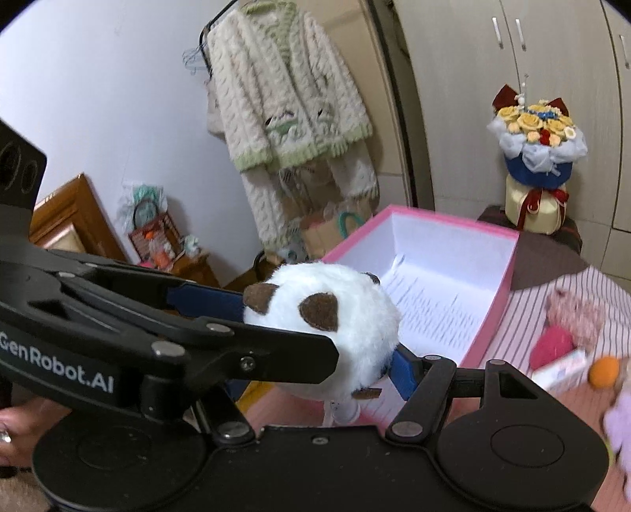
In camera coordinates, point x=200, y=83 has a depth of 115.0 centimetres.
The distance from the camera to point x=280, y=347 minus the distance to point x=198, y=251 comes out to -106.5 centimetres.
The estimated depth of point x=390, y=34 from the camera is 85.8 centimetres.
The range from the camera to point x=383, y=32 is 55.7 centimetres.
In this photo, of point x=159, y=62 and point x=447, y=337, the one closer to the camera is point x=447, y=337.
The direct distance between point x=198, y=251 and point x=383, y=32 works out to 104.3 centimetres.
